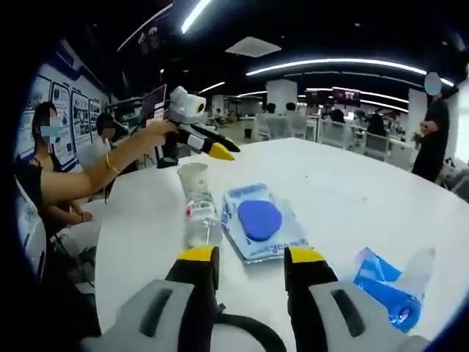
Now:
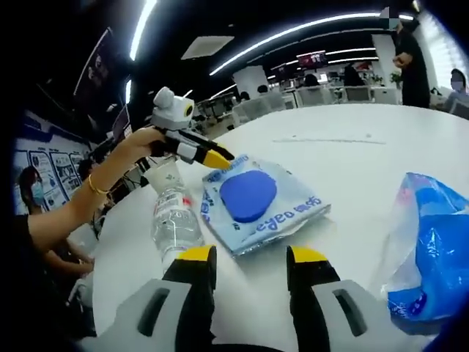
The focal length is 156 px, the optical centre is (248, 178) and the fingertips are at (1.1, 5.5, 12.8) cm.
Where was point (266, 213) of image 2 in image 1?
[271, 239]
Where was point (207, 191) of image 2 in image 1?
[228, 204]
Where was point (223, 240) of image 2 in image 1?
[239, 249]
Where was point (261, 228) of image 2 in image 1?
[267, 249]
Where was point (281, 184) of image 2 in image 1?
[285, 221]
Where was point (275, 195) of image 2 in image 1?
[280, 227]
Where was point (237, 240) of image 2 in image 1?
[249, 252]
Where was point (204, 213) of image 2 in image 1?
[224, 223]
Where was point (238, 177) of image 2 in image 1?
[254, 202]
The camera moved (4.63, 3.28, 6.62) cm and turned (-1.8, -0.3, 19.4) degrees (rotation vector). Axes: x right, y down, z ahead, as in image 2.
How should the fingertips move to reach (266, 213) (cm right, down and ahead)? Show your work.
Match in image 1: (271, 239)
Lens distortion: too large to triangulate
Depth by eye ≈ 17.0 cm
Right of the camera = (x - centre x) × depth / focal length = (266 - 248) × 17.0 / 156 = 2.0 cm
Down from the camera = (y - centre y) × depth / focal length = (213 - 178) × 17.0 / 156 = 3.8 cm
Offset = (right, down, depth) - fingertips = (2.0, 3.8, 17.0) - (1.1, 5.5, 12.8) = (0.9, -1.7, 4.2) cm
Is that point where the fingertips would close? no
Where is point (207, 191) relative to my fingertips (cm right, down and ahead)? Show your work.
Match in image 1: (228, 204)
Lens distortion: small
Without the rotation = (228, 204) rotated by (1.8, 0.3, -19.4) degrees = (238, 204)
Parallax in x = 238 - 207 = 31 px
Pixels from centre = 238 - 248 = -10 px
Depth = (focal length × move right - pixels from centre × move ahead) / parallax = (156 × 4.63 - (-10) × 6.62) / 31 = (722.28 - (-66.2)) / 31 = 788.48 / 31 = 25.4 cm
Right of the camera = (x - centre x) × depth / focal length = (207 - 248) × 25.4 / 156 = -6.7 cm
Down from the camera = (y - centre y) × depth / focal length = (191 - 178) × 25.4 / 156 = 2.1 cm
Offset = (right, down, depth) - fingertips = (-6.7, 2.1, 25.4) - (1.1, 5.5, 12.8) = (-7.8, -3.4, 12.6) cm
Is that point where the fingertips would close? no
